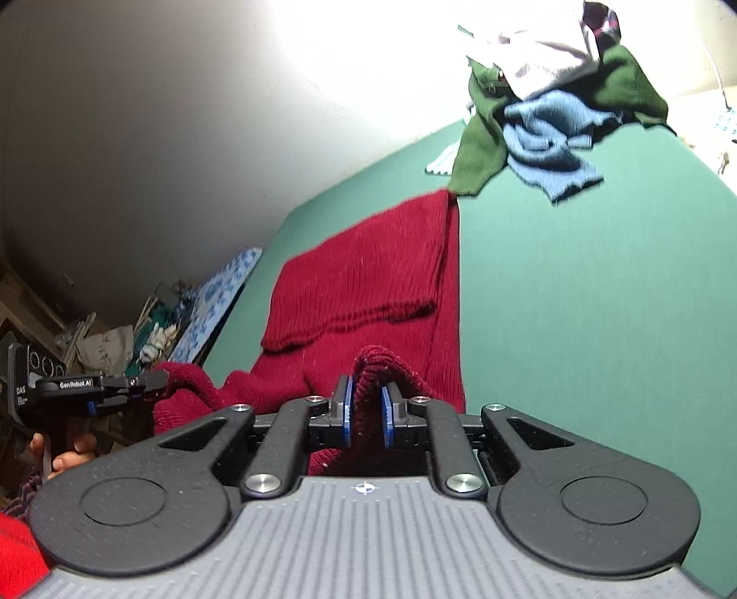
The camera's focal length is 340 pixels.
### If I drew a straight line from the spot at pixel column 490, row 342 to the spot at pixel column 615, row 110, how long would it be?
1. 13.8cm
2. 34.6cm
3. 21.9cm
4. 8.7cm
2

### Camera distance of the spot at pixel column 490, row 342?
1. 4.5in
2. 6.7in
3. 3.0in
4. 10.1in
4

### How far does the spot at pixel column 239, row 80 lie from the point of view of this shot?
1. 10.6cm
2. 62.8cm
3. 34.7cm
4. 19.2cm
2

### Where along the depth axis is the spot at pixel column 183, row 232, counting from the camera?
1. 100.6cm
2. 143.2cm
1

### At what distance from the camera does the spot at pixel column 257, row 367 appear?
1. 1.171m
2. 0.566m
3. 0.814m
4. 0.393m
4

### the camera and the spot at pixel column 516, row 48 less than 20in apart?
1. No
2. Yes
2

